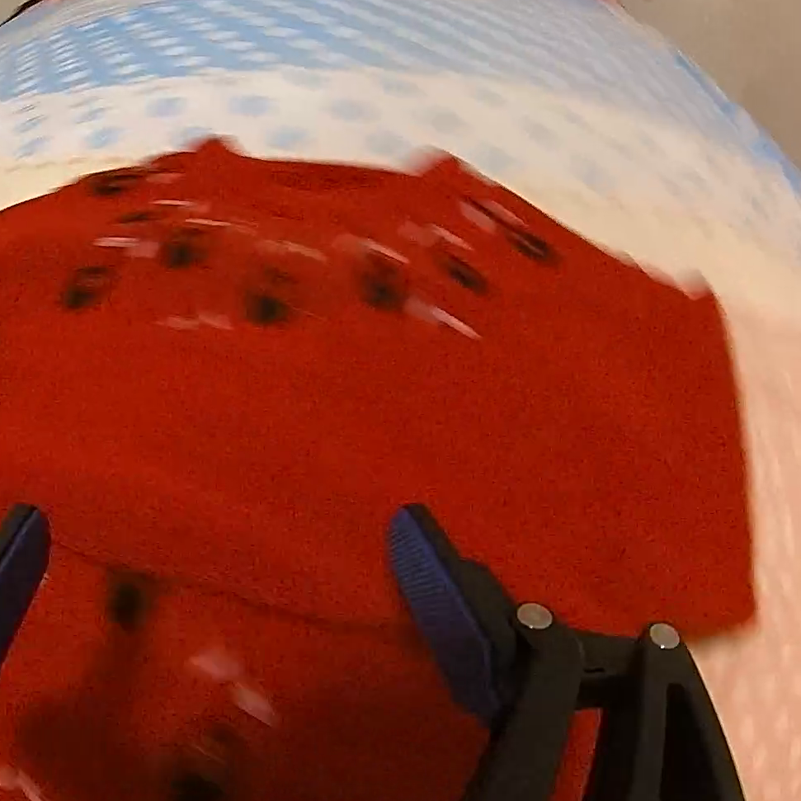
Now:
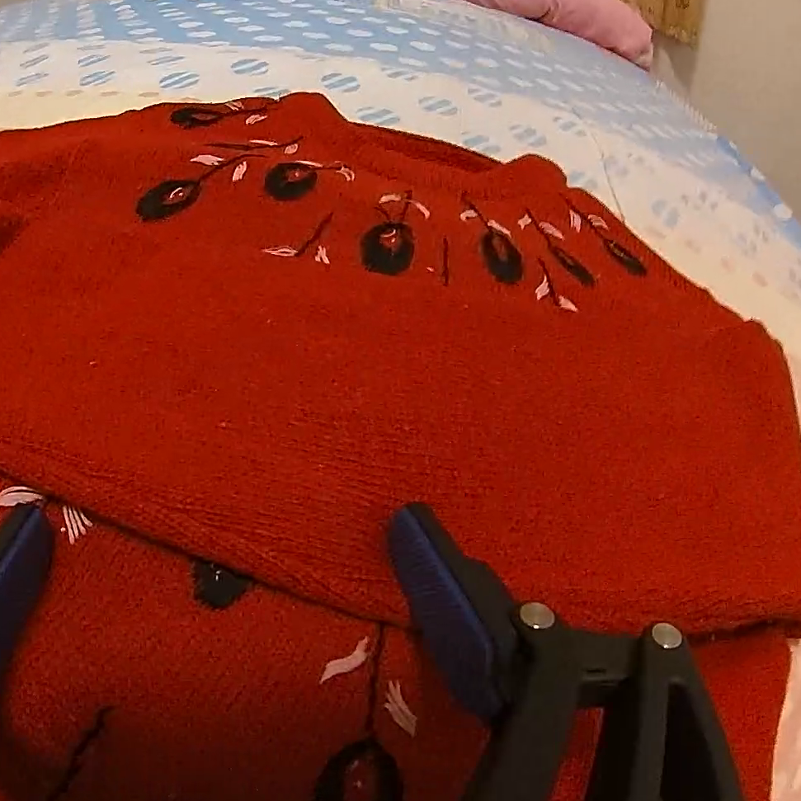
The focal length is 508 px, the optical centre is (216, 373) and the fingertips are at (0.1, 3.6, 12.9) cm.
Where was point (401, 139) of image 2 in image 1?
[302, 171]
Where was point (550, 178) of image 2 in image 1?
[452, 178]
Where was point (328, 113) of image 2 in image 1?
[234, 156]
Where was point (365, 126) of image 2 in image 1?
[270, 162]
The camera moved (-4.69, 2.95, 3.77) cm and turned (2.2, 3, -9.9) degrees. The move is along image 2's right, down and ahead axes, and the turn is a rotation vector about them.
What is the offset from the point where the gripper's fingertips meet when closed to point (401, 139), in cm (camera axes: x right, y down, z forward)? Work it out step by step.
In image 1: (302, 171)
Lens distortion: too large to triangulate
Depth by eye ≈ 23.9 cm
Right of the camera ≈ 9.9 cm
Down from the camera ≈ -12.6 cm
Offset = (right, down, depth) − fingertips = (9.9, -12.6, 23.9) − (0.1, 3.6, 12.9) = (9.8, -16.2, 11.0) cm
If I closed now, would that point be between the fingertips? no
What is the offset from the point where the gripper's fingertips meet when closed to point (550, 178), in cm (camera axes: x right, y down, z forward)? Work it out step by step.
In image 1: (452, 178)
Lens distortion: too large to triangulate
Depth by eye ≈ 21.8 cm
Right of the camera ≈ 18.3 cm
Down from the camera ≈ -10.7 cm
Offset = (right, down, depth) − fingertips = (18.3, -10.7, 21.8) − (0.1, 3.6, 12.9) = (18.2, -14.3, 8.9) cm
If I closed now, would that point be between the fingertips? no
